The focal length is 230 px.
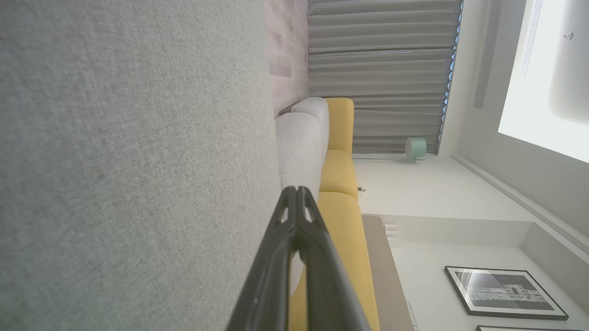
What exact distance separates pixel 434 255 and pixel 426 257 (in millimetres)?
79

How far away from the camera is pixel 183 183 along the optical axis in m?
0.156

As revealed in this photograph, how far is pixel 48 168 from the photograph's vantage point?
0.279 ft

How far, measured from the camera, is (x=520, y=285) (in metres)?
1.504

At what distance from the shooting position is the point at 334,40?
3183 mm

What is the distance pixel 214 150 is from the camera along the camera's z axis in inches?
7.47

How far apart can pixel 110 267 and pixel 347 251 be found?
115.2 centimetres

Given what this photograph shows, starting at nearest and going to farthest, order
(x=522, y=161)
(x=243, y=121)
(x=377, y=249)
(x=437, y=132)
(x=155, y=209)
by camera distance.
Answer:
1. (x=155, y=209)
2. (x=243, y=121)
3. (x=377, y=249)
4. (x=522, y=161)
5. (x=437, y=132)

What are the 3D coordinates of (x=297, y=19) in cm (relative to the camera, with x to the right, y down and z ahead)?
(3.8, -168.3, 239.1)

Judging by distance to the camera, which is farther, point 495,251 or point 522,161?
point 522,161

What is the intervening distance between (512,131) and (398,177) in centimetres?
122.7

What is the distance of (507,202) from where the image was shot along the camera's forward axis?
2.094 metres

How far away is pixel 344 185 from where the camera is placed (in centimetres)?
185.9

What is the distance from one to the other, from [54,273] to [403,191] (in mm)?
2629

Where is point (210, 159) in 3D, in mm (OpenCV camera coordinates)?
(-69, -13, 185)

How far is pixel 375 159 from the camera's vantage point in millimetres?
3424

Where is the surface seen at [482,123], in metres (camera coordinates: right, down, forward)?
(2.368, -0.655, 2.752)

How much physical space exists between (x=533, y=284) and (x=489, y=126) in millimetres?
1896

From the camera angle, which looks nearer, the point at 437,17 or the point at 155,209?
the point at 155,209

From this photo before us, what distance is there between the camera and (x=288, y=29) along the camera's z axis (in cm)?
198.9

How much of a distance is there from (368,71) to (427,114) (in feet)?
3.502

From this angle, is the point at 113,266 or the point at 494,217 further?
the point at 494,217

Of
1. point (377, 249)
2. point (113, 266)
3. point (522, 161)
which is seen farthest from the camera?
point (522, 161)
